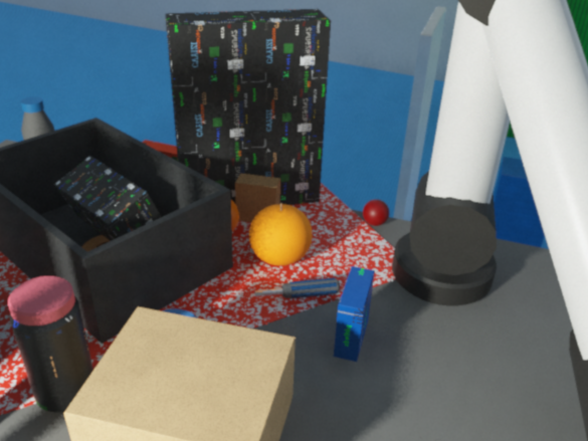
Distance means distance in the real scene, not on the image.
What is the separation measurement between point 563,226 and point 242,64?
1.507 feet

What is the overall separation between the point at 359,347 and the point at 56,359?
1.020 feet

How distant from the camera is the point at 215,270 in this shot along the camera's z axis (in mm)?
777

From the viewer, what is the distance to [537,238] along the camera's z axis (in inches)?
84.23

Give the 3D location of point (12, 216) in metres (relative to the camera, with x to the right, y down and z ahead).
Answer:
(-0.337, -0.005, 0.719)

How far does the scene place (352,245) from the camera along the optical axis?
85.3 cm

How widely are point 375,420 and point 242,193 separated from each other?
0.391m

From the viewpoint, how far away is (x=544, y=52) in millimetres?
533

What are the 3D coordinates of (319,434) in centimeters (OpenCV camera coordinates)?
(2.5, 21.0, 58.6)

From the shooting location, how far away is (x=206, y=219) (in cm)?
72.5

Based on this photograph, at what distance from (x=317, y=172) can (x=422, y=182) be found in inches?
7.69

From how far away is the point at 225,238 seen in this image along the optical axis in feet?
2.515

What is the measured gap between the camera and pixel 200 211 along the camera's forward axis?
2.334 feet

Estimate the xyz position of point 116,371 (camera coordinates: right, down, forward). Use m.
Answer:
(-0.159, 0.134, 0.533)

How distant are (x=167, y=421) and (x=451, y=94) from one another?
0.434 m

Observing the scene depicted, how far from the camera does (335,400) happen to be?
622mm

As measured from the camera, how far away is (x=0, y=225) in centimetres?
76.7
